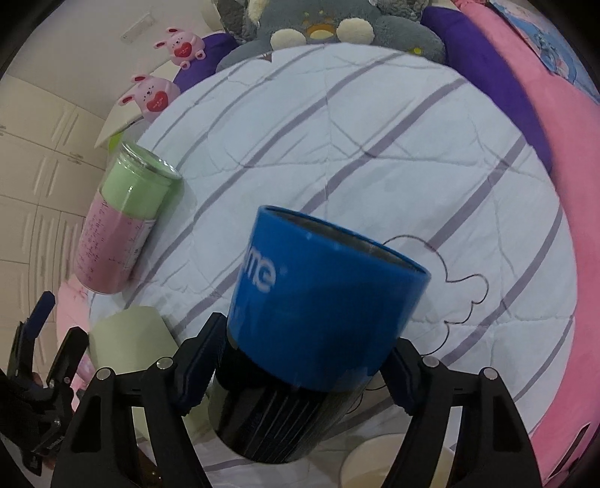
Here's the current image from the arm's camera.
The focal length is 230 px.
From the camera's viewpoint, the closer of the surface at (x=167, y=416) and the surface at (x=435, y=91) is the surface at (x=167, y=416).
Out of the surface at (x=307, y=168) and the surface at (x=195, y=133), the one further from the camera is the surface at (x=195, y=133).
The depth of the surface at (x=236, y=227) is 16.0 cm.
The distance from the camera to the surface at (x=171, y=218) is 18.4 cm.
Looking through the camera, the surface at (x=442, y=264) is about 11.2 cm away.
